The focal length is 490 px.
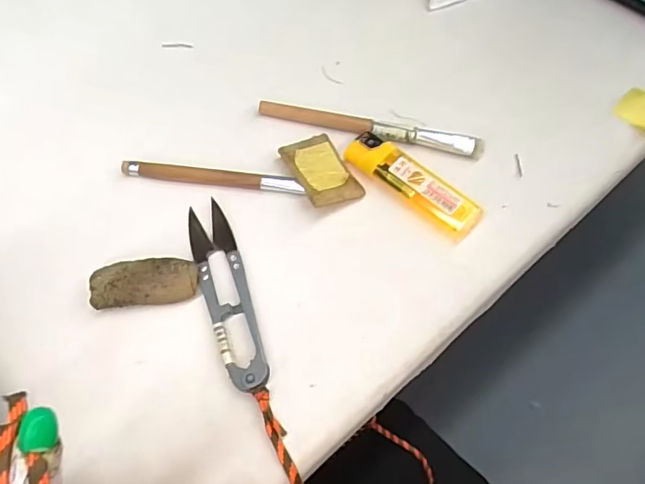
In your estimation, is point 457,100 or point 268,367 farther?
point 457,100

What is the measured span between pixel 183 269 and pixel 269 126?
105 mm

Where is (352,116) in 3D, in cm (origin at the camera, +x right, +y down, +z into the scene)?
(1.7, -7.3, 28.7)

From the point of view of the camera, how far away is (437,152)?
28.2 centimetres

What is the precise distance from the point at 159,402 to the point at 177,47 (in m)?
0.225

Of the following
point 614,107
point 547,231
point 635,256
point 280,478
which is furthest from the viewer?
point 635,256

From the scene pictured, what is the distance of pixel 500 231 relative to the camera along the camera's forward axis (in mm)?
262

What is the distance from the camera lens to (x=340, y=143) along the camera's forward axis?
287 millimetres

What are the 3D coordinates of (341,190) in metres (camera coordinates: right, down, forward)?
(0.010, -0.027, 0.261)

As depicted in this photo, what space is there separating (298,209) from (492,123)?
5.04 inches

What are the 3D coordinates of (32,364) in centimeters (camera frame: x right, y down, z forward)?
(-13.8, 5.8, 23.0)

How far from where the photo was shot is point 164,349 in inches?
9.21

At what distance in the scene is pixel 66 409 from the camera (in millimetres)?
221

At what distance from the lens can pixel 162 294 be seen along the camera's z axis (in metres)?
0.237

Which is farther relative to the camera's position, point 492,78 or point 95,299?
point 492,78

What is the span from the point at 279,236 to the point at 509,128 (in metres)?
0.150

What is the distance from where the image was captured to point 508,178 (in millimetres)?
277

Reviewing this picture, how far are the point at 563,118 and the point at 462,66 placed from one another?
6.9 cm

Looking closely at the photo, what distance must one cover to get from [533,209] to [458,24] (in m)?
0.143

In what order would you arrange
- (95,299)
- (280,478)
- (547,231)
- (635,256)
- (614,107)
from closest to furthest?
(280,478), (95,299), (547,231), (614,107), (635,256)

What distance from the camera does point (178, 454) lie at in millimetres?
213

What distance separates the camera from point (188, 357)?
23.1cm

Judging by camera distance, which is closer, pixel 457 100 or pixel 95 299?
pixel 95 299
